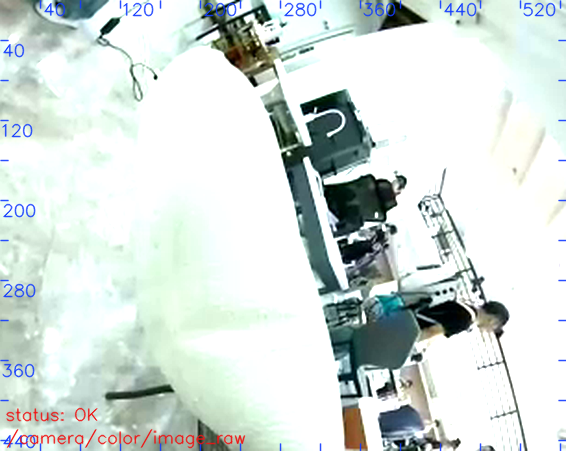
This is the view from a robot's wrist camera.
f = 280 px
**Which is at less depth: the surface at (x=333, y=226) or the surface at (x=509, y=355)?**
surface at (x=333, y=226)

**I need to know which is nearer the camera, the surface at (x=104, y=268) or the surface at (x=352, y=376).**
surface at (x=104, y=268)

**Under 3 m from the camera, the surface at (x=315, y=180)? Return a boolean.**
true

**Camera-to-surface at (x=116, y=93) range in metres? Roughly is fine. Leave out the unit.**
1.5

